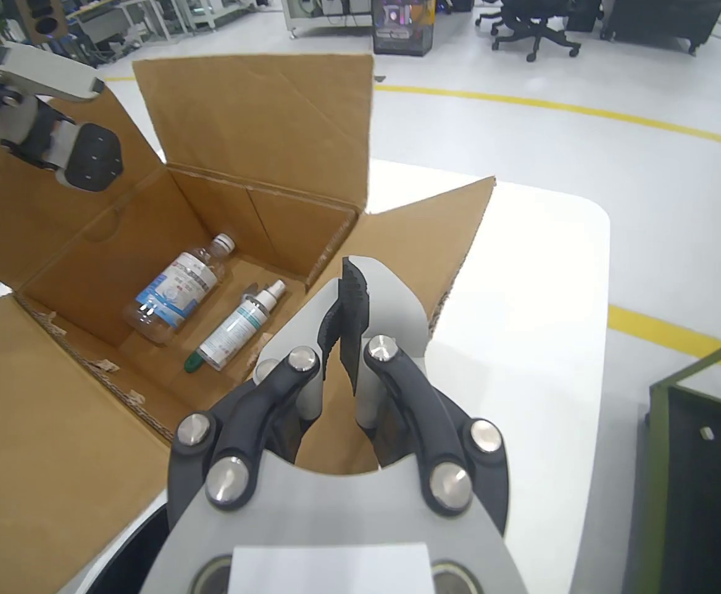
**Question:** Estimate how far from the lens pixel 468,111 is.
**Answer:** about 71 in

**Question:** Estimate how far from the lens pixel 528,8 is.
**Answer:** about 79 in

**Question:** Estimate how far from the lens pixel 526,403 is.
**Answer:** about 13 in

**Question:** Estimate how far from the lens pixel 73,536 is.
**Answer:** about 5 in

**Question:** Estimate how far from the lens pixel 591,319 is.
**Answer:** about 14 in

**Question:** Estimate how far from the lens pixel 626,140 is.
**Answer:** about 59 in

